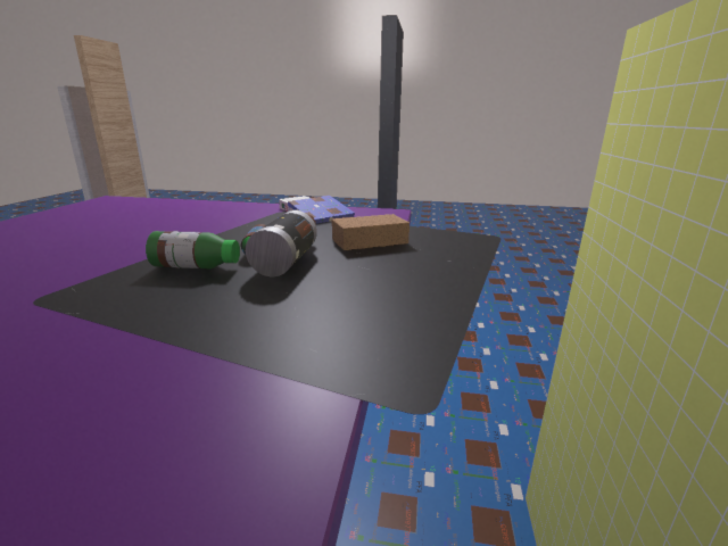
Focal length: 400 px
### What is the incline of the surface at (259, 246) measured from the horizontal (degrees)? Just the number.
90

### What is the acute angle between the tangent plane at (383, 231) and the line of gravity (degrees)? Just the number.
1

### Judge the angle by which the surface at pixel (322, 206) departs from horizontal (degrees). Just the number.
13

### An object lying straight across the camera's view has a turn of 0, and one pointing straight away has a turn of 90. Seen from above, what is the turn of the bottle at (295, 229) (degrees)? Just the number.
80

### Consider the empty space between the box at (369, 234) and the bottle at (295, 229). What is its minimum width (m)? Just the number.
0.027

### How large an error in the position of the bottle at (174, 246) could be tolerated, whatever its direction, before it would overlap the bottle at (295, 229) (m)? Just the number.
0.021

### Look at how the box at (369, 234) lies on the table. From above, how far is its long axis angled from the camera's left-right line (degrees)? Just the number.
21

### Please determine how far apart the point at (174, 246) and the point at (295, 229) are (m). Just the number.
0.150

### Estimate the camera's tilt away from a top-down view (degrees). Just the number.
68

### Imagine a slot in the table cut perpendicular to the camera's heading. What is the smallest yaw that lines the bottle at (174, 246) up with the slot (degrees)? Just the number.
5

